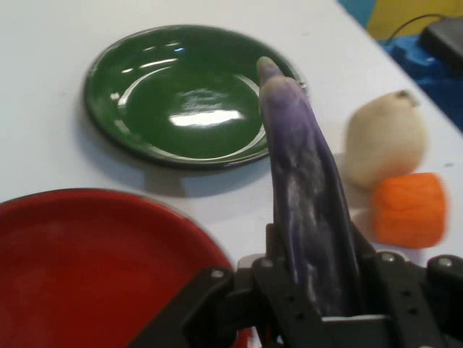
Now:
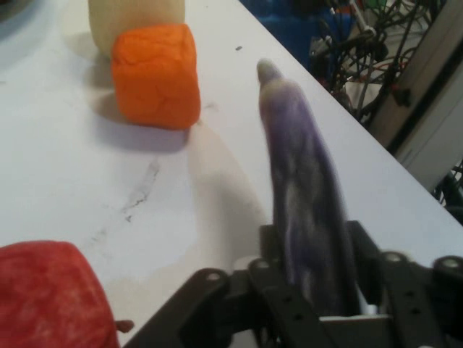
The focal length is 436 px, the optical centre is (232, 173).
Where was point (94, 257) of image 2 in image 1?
out of view
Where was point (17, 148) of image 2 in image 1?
hidden
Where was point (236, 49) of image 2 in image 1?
[446, 166]
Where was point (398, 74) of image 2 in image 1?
out of view
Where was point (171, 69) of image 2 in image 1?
[431, 216]
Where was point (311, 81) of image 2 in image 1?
out of view
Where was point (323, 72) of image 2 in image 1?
out of view
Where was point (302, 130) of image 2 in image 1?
moved
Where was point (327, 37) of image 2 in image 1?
out of view
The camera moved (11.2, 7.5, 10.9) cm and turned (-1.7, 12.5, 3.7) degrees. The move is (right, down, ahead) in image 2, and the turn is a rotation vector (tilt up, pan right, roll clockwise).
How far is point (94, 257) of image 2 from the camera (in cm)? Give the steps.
Same point in image 1: out of view, so can't triangulate
Depth ≈ 22.2 cm
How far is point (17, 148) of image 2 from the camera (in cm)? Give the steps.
Same point in image 1: hidden, so can't triangulate
Depth ≈ 25.4 cm
